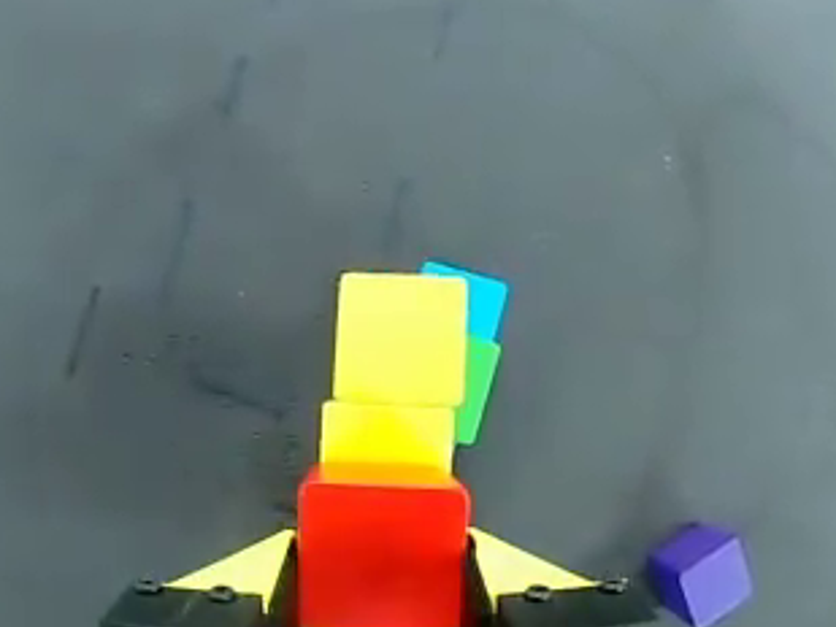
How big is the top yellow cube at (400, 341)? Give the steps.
True size ≈ 3.1 cm
Edge pixels: (398, 404), (403, 275)
Size in the image = √((403 − 398)² + (404 − 275)²) = 129 px
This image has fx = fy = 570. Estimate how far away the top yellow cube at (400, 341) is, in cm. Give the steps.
Distance from the camera = focal length × true size / size in the image = 570 × 3.1 / 129 = 13.7 cm
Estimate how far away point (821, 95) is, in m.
0.23
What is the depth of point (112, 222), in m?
0.23
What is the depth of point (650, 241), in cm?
22.5
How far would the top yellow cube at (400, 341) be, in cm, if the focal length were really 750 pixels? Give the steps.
Distance from the camera = focal length × true size / size in the image = 750 × 3.1 / 129 = 18.0 cm
